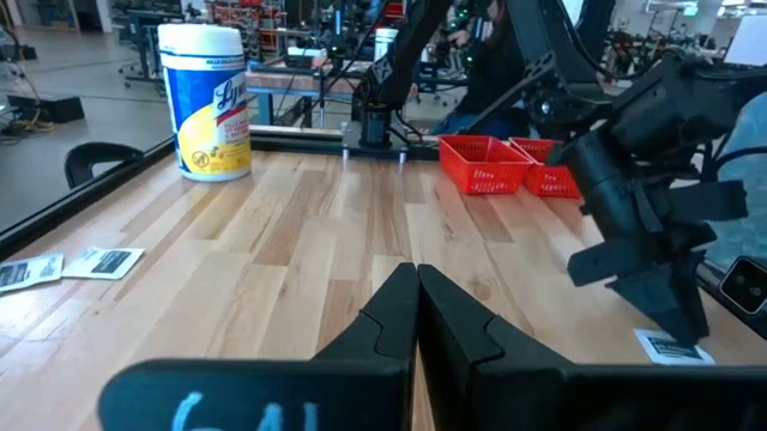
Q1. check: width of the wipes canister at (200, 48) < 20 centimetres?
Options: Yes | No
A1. Yes

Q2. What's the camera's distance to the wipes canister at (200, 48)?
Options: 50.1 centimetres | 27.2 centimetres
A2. 50.1 centimetres

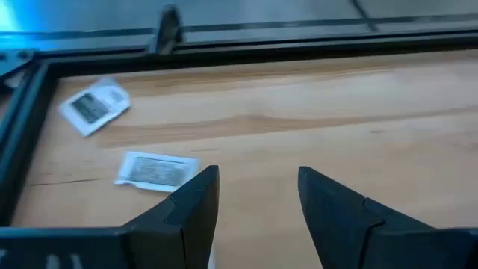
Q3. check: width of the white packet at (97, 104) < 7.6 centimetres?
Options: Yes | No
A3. Yes

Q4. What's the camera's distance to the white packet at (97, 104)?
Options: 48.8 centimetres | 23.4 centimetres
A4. 23.4 centimetres

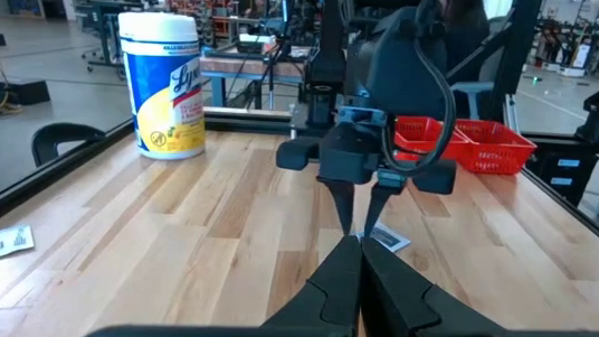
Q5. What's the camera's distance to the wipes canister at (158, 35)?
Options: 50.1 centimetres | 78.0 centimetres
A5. 50.1 centimetres

